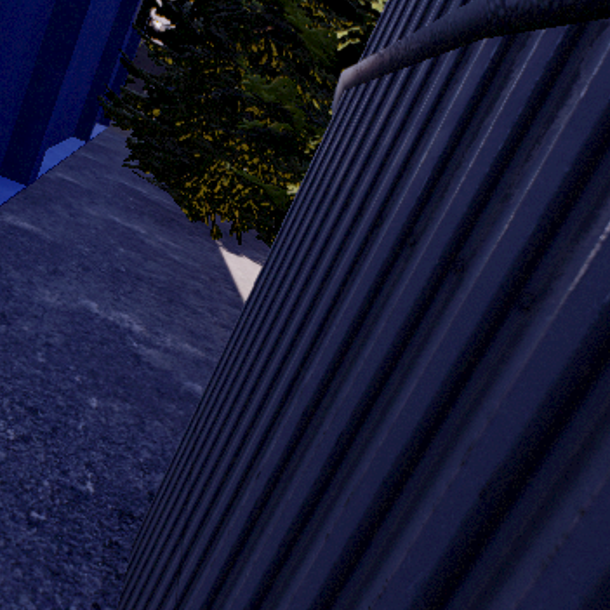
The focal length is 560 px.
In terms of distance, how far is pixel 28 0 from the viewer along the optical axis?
685cm

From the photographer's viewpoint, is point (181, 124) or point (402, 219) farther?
point (181, 124)

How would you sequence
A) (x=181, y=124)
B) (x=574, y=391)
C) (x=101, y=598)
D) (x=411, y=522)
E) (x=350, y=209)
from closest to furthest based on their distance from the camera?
1. (x=574, y=391)
2. (x=411, y=522)
3. (x=350, y=209)
4. (x=101, y=598)
5. (x=181, y=124)

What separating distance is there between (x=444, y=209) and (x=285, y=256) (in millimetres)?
1242

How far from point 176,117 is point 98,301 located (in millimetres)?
7021

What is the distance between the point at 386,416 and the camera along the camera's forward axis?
42.4 inches

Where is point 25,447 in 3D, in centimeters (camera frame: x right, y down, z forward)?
(-181, 92, 341)

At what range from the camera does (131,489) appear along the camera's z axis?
3.58m

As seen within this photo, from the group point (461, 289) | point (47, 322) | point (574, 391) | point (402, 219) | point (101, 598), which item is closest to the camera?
point (574, 391)

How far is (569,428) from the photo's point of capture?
74 centimetres

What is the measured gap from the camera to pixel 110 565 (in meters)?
2.95

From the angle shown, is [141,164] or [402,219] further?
[141,164]

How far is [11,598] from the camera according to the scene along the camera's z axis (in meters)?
2.48

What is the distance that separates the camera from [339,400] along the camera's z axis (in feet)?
4.08

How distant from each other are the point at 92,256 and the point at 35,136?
3111mm

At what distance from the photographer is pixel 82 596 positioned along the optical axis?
2692 millimetres

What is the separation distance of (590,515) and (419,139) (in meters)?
0.92

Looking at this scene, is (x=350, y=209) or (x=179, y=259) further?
(x=179, y=259)

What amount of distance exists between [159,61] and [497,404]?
48.9ft

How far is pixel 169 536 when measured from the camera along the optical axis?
88.4 inches

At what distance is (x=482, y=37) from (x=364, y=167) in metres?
0.55

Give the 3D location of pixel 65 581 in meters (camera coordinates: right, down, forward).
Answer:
(-1.22, 1.39, 2.72)

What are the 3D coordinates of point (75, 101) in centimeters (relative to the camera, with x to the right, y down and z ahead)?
(-677, -600, 1530)
